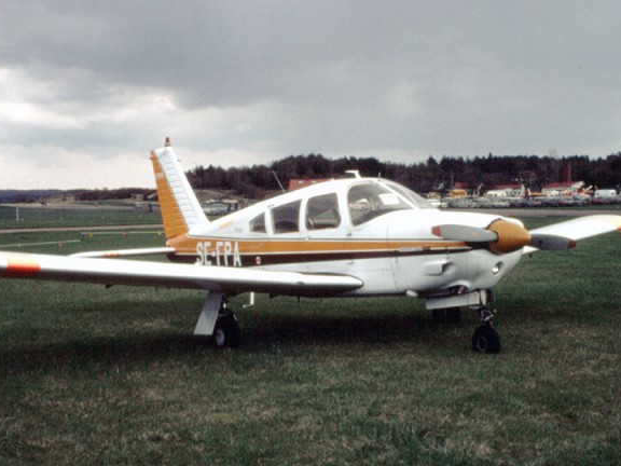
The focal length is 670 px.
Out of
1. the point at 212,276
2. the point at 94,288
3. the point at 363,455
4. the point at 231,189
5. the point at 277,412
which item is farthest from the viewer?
the point at 231,189

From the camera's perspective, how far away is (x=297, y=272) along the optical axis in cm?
893

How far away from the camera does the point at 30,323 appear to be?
10449 mm

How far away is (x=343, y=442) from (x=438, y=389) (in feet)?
5.19

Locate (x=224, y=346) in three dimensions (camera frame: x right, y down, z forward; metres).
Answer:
(-1.09, 1.44, 8.46)

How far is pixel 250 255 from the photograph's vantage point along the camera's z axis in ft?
31.0

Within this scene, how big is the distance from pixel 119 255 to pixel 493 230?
670 cm

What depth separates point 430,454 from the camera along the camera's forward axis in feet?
15.0

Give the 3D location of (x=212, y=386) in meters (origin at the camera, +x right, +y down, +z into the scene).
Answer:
(-0.96, 1.52, 6.59)

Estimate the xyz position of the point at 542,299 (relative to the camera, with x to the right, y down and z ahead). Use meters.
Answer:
(4.06, 1.16, 11.59)

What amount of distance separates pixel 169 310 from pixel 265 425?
22.2 ft

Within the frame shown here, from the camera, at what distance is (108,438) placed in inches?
202

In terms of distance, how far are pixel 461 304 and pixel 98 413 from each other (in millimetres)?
4252

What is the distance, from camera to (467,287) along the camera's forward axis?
25.3 feet

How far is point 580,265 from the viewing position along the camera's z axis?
16.6 meters

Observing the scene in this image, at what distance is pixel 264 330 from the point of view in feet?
31.9

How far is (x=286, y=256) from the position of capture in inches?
356

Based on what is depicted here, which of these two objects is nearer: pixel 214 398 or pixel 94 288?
pixel 214 398

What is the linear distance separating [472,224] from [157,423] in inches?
161

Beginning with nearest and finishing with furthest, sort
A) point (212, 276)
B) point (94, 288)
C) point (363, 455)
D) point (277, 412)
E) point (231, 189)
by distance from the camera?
point (363, 455) → point (277, 412) → point (212, 276) → point (94, 288) → point (231, 189)

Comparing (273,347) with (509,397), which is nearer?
(509,397)

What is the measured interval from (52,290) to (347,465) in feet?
36.9
